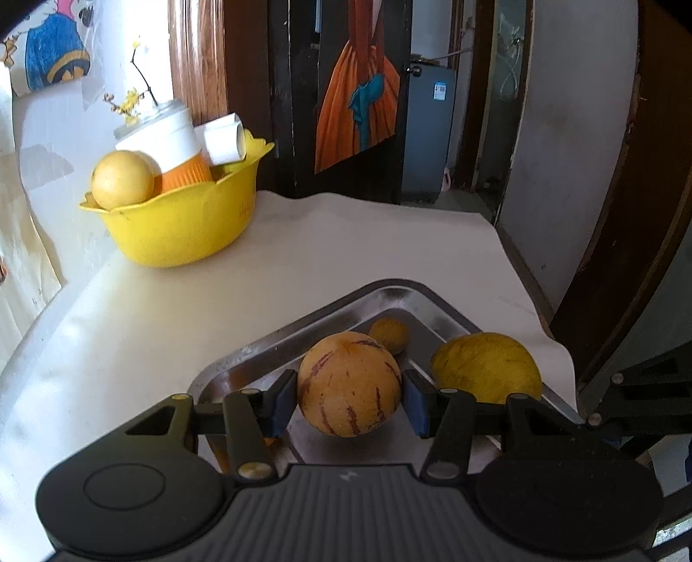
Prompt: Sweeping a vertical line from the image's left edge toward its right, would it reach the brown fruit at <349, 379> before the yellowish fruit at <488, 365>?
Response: yes

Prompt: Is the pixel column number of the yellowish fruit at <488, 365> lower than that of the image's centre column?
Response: no

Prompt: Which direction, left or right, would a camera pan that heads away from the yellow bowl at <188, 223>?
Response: right

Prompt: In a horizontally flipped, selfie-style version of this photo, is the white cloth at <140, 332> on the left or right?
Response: right

